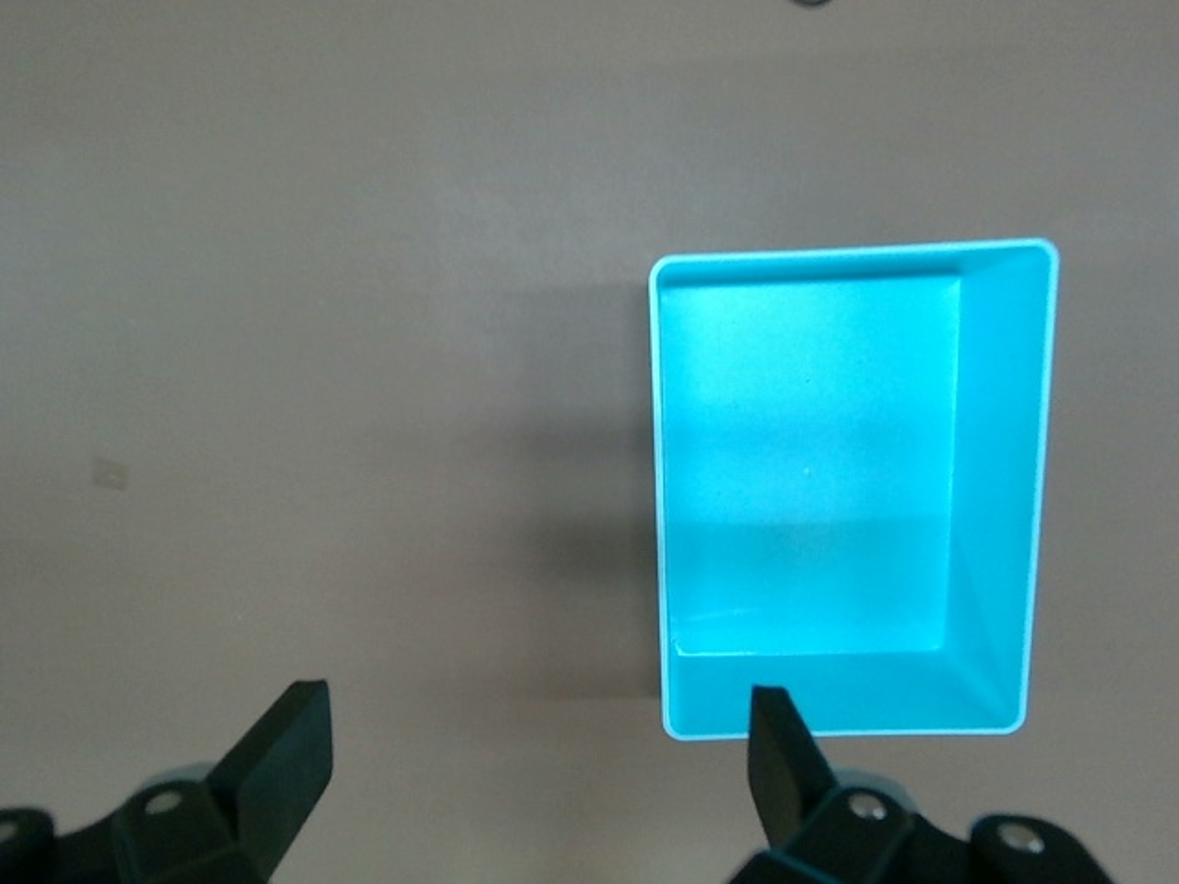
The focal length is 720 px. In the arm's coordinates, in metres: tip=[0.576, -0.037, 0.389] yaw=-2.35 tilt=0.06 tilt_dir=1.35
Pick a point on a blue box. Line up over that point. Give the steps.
Blue box: at (853, 395)
Spot straight below the gripper: (602, 446)
Gap right in the picture ≈ 0.188 m
Gap up in the picture ≈ 0.038 m
Picture right, in the arm's axes = (cos(yaw), sin(yaw)) = (cos(-2.35), sin(-2.35)) = (-0.703, -0.711)
Picture up, in the arm's axes = (-sin(yaw), cos(yaw)) = (0.711, -0.703)
Move = gap right × picture right + gap up × picture up = 0.188 × (-0.703, -0.711) + 0.038 × (0.711, -0.703) = (-0.105, -0.160) m
Goal = tip + move = (0.576, -0.037) + (-0.105, -0.160) = (0.471, -0.197) m
Length of the move = √((-0.105)² + (-0.160)²) = 0.191 m
Lined up before moving (within 0.02 m)? 0.191 ≥ 0.02, so no
